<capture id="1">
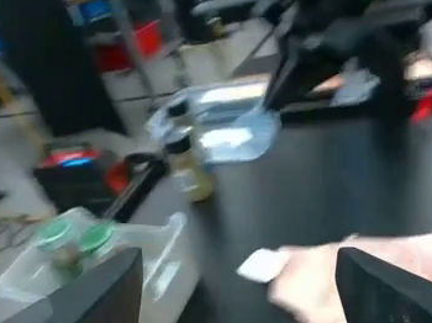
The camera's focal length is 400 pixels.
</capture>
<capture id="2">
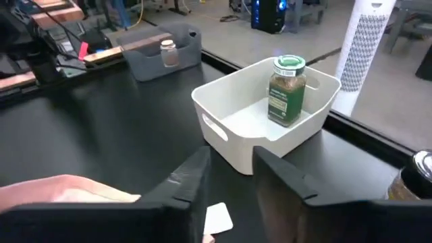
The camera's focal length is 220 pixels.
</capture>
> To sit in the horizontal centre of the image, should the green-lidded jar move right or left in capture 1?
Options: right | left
right
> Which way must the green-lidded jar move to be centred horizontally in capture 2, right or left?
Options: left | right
left
